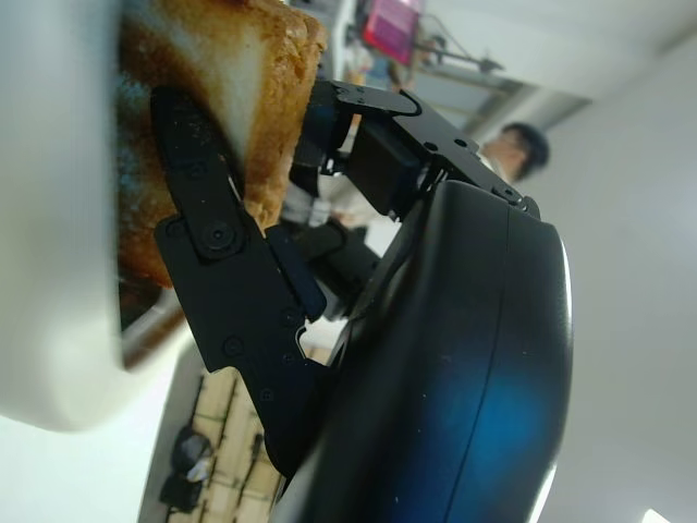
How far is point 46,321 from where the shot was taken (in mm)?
81

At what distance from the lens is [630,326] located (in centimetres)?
218.4

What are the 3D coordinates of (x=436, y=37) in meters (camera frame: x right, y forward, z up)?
(0.867, 2.926, 1.962)

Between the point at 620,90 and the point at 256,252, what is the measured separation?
12.849 feet

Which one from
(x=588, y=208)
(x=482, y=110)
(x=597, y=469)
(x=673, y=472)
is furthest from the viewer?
(x=482, y=110)

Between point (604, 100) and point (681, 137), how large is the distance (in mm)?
876

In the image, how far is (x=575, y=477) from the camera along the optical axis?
7.279ft

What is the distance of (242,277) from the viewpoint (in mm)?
75

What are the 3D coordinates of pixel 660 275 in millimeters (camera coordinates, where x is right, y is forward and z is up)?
(2102, 2107, -119)

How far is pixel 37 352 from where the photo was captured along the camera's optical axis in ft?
0.275

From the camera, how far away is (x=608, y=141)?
273.9cm

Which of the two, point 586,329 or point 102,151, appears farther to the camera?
point 586,329

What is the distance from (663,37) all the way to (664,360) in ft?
7.889

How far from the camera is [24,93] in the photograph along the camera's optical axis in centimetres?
6.1

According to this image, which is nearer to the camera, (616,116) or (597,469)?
(597,469)

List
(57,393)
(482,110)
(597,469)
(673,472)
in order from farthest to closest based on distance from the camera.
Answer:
(482,110) → (597,469) → (673,472) → (57,393)

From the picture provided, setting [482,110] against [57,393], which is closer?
[57,393]

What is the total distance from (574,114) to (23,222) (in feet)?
13.434

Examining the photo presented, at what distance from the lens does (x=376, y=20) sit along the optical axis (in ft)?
5.390

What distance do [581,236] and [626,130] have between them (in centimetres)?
93.2

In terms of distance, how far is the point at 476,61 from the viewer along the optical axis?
3.065 m

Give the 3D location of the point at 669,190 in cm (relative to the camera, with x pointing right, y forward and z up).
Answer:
(226.7, 220.1, 45.9)

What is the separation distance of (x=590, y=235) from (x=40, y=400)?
130.25 inches
